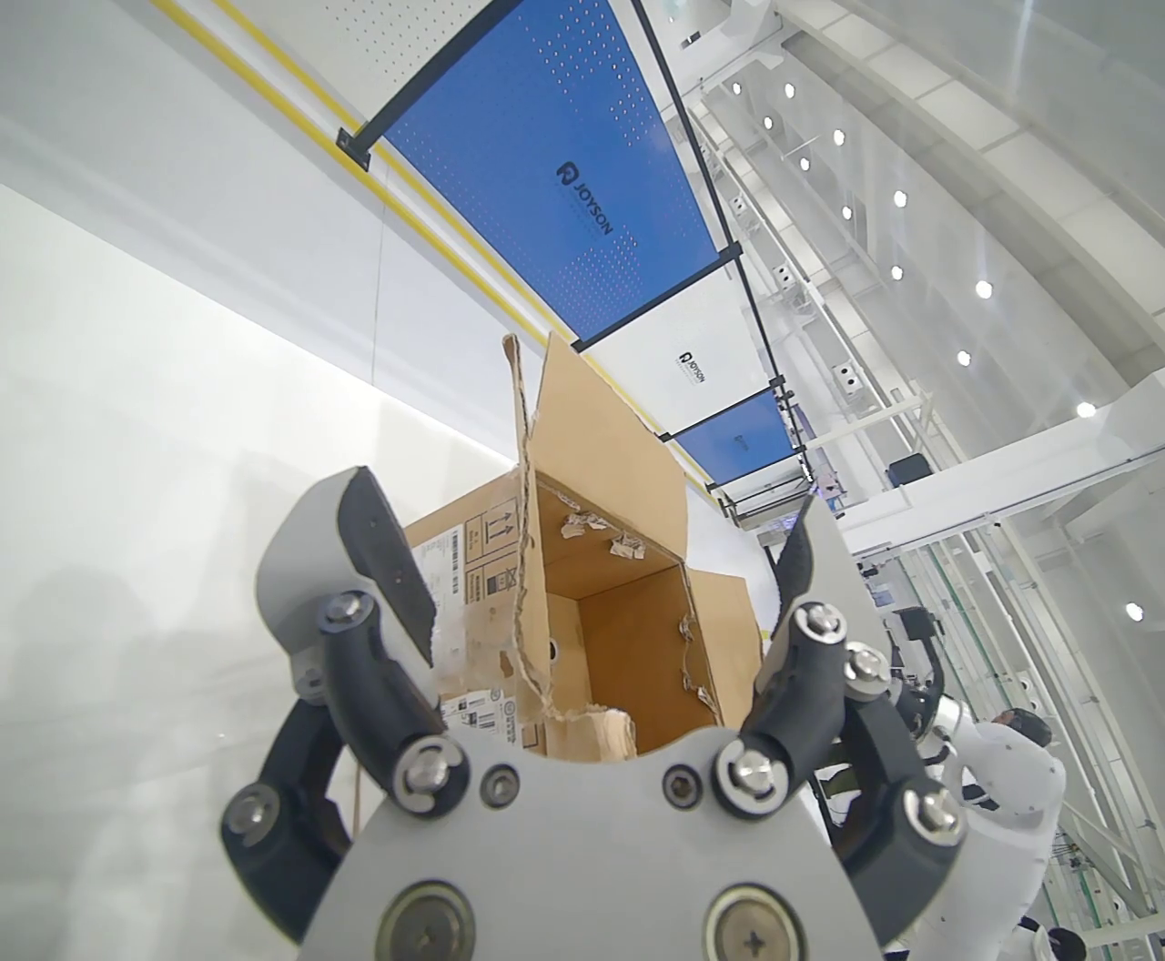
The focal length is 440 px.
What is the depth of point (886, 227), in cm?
573.9
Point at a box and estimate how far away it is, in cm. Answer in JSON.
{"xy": [576, 635], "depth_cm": 55.0}
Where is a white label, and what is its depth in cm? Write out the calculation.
Location: (439, 559)
Edge pixels: (437, 536), (445, 675)
Size in the image = √((445 - 437)² + (675 - 536)²) = 139 px
Actual size ≈ 9.8 cm
Depth = focal length × actual size / size in the image = 440 × 9.8 / 139 = 31.0 cm
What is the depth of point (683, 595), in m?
0.519
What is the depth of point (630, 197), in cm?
193.7
